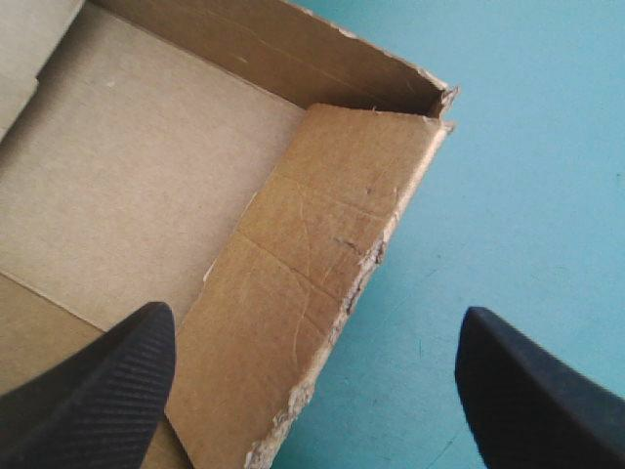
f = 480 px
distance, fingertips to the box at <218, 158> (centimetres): 19
